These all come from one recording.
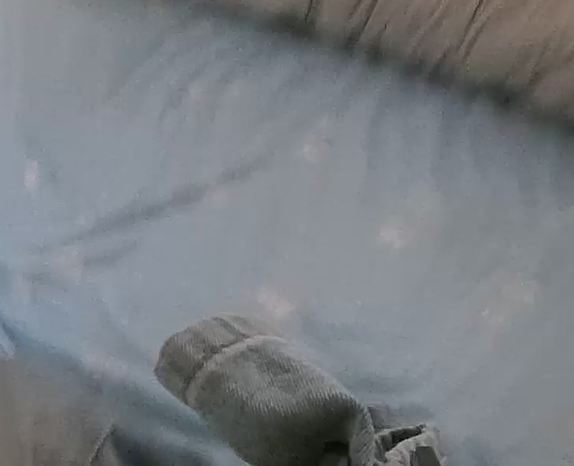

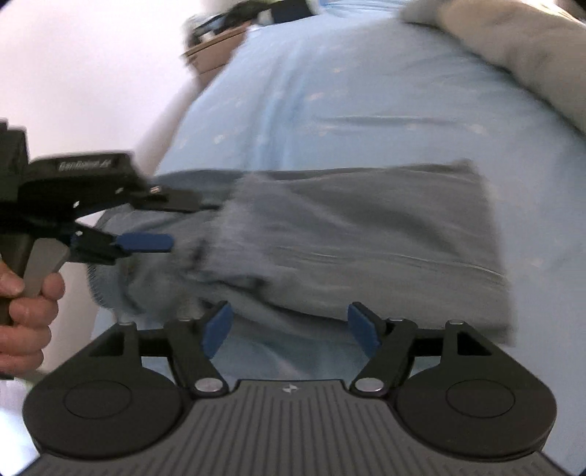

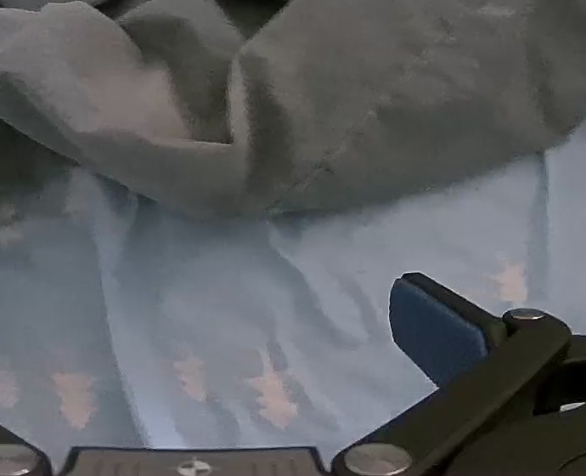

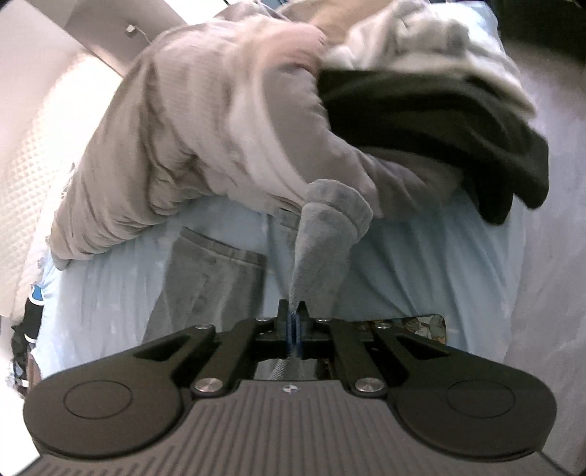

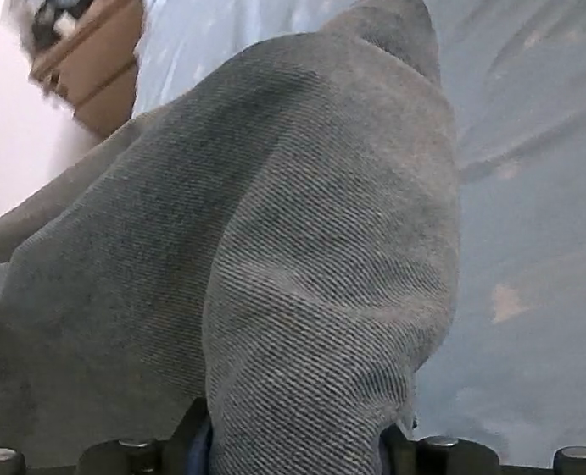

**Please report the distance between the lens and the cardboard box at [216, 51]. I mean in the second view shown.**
Around 1.097 meters.

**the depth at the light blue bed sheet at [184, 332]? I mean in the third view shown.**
Around 0.325 meters.

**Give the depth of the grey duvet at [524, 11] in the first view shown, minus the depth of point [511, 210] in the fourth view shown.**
0.334 meters.

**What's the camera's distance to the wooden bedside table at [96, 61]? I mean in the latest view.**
Around 1.496 meters.

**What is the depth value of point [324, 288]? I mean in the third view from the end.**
Around 0.329 meters.

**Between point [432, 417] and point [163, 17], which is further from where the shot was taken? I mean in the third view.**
Point [163, 17].

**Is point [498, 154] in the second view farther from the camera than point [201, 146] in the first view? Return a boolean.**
False

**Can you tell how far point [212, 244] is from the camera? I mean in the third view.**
Around 0.333 meters.

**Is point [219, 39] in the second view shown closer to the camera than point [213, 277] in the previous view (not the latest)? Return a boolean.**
False

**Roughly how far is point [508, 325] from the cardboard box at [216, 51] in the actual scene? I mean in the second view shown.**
Around 1.504 meters.

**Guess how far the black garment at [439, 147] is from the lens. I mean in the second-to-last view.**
Around 0.212 meters.

